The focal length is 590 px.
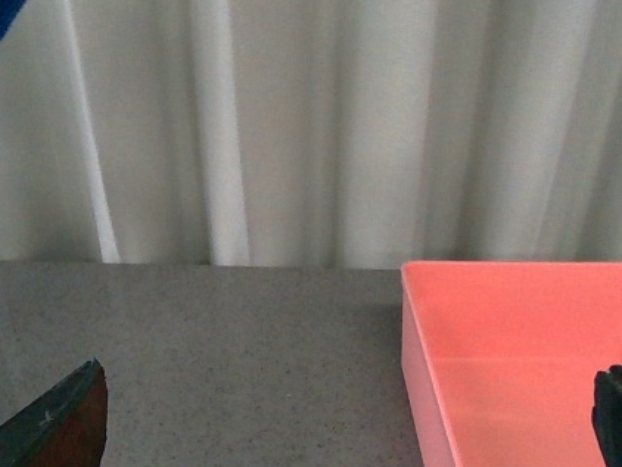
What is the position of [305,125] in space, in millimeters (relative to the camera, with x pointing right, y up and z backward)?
(-6, 119, -657)

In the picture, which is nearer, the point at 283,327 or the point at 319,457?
the point at 319,457

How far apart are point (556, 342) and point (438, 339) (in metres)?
0.113

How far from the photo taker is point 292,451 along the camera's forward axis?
1.518 feet

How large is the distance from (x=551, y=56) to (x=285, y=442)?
449 mm

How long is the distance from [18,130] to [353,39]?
39.2 centimetres

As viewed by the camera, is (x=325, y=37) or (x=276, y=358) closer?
(x=276, y=358)

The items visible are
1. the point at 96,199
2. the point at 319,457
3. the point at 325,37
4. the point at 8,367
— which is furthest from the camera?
the point at 96,199

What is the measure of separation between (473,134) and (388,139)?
11.2 centimetres

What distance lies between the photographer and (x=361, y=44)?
23.69 inches

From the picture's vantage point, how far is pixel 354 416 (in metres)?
0.497

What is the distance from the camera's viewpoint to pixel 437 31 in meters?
0.579

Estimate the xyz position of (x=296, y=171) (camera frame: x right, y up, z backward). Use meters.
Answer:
(-0.016, 0.071, -0.680)

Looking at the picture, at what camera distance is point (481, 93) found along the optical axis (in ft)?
2.153

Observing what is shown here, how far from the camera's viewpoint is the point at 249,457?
45.7 centimetres

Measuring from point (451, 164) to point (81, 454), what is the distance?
0.648 m

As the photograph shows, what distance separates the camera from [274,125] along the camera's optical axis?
63.7cm

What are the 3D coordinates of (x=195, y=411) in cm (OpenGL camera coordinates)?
(-10.0, -15.4, -50.0)

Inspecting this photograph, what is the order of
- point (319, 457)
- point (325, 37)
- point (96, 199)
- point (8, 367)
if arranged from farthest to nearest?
point (96, 199)
point (325, 37)
point (8, 367)
point (319, 457)

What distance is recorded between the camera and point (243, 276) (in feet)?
2.284

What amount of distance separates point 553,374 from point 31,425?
1.784 ft

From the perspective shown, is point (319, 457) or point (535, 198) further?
point (535, 198)

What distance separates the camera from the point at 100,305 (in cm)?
64.1
